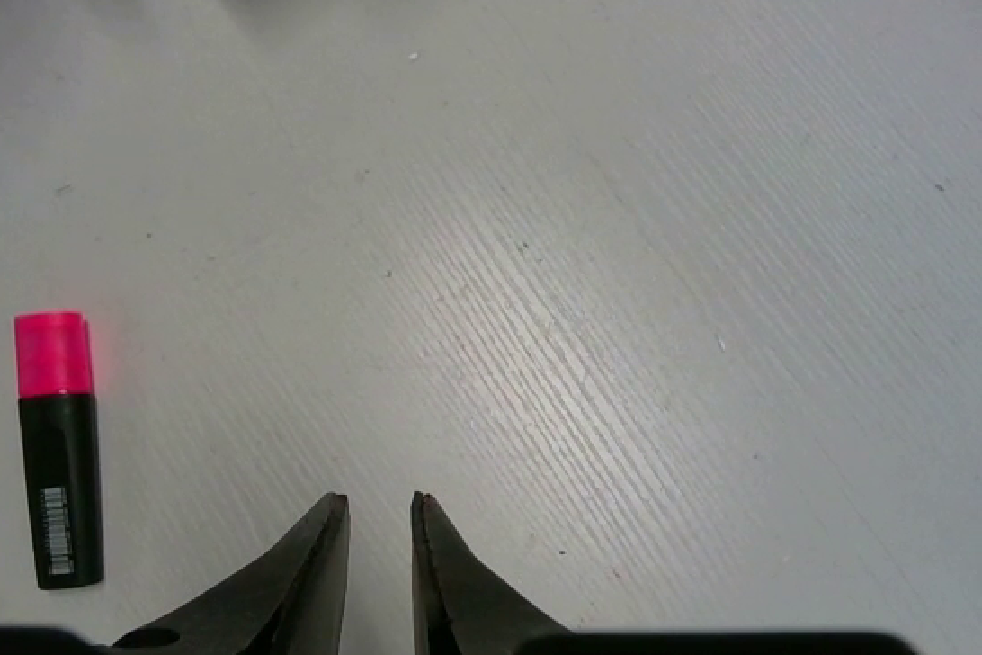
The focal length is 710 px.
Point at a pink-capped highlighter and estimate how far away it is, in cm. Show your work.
Position in the image: (54, 364)
Edge pixels: (48, 311), (73, 587)
Size in pixels = √((73 - 48)² + (587 - 311)²) = 277 px
True size ≈ 10.4 cm
Distance from the camera = focal length · true size / size in pixels = 710 · 10.4 / 277 = 26.7 cm
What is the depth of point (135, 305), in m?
0.280
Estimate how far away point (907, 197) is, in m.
0.264
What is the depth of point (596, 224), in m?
0.271
